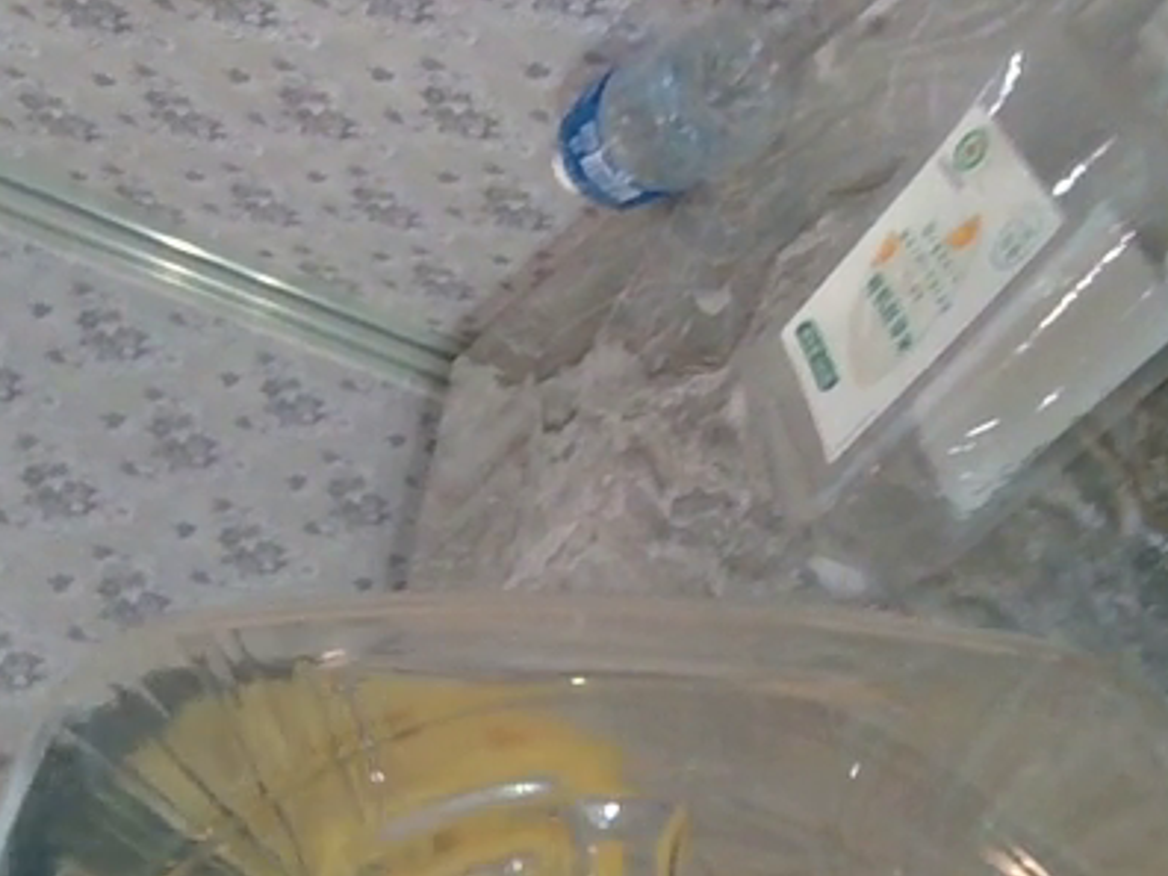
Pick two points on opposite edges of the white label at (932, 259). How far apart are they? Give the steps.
Actual size ≈ 8.4 cm
Edge pixels: (806, 394), (1024, 161)
Apparent size = √((1024 − 806)² + (394 − 161)²) = 319 px
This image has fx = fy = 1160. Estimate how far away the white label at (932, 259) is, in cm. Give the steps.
Distance = focal length × actual size / apparent size = 1160 × 8.4 / 319 = 30.5 cm
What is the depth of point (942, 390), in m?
0.29
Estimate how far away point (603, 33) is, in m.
0.56
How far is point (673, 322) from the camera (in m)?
0.55
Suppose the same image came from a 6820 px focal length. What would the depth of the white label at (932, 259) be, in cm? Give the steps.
Distance = focal length × actual size / apparent size = 6820 × 8.4 / 319 = 179.6 cm
